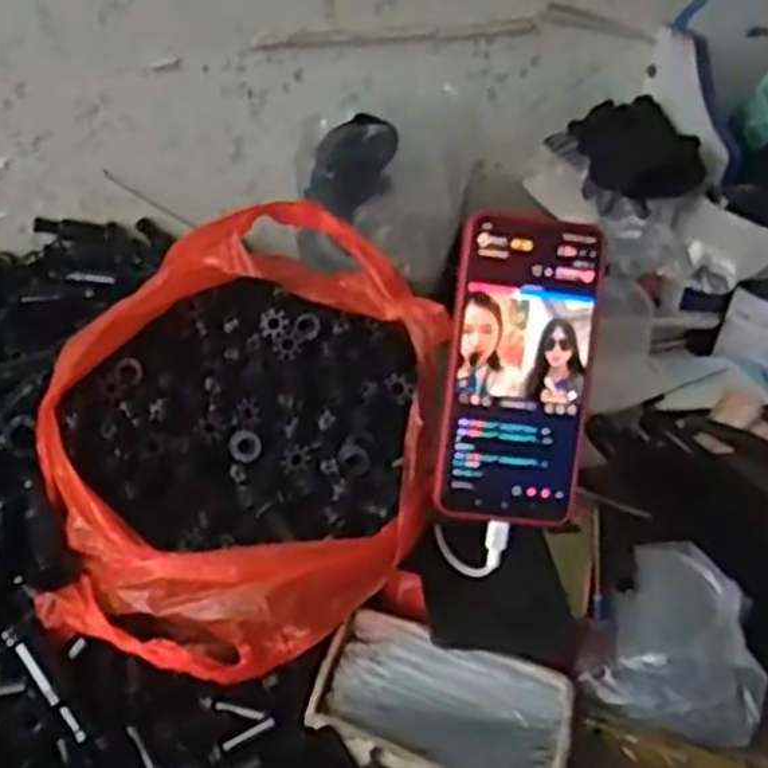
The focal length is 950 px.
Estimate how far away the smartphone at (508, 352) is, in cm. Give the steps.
Opposite edges: (535, 216), (504, 522)
Physical size across the view ≈ 16.5 cm
Size in pixels = √((535 - 504)² + (522 - 216)²) = 308 px
Depth = focal length · physical size / size in pixels = 950 · 16.5 / 308 = 50.9 cm
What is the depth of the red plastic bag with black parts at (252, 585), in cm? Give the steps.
Opposite edges: (252, 205), (252, 680)
Physical size across the view ≈ 26.6 cm
Size in pixels = 680 - 205 = 475 px
Depth = focal length · physical size / size in pixels = 950 · 26.6 / 475 = 53.2 cm
